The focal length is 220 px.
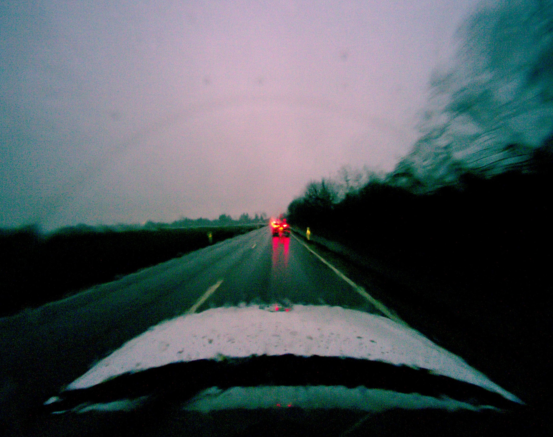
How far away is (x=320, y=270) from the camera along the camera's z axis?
6.84 m

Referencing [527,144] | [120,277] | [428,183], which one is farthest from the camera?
[428,183]

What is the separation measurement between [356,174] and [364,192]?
9.68 m

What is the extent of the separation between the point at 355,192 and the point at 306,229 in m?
6.62

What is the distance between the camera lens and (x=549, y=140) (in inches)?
290

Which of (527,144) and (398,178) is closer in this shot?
(527,144)

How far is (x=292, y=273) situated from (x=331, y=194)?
3418 cm

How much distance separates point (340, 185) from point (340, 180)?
4.14 ft

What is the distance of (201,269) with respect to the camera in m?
7.39

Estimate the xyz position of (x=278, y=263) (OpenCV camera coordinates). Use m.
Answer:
(0.08, 1.64, 8.02)

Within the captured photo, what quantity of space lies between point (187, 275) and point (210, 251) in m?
13.3

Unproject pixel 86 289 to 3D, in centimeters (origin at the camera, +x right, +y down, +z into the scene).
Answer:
(-525, 193, 598)

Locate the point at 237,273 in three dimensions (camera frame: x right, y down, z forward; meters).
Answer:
(-1.21, 1.68, 6.77)

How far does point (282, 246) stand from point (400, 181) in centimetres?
1318

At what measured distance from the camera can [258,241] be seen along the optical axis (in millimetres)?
17129

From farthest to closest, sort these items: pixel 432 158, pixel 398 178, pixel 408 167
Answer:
pixel 398 178 > pixel 408 167 > pixel 432 158

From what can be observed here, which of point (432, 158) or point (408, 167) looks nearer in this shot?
point (432, 158)

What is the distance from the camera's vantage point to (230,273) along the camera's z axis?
21.8 feet

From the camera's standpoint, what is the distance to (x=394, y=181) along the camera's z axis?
15.1 meters

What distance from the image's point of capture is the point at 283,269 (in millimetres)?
6999

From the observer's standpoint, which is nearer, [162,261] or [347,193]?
[162,261]

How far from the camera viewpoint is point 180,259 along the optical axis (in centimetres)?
1068

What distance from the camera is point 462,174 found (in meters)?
9.36
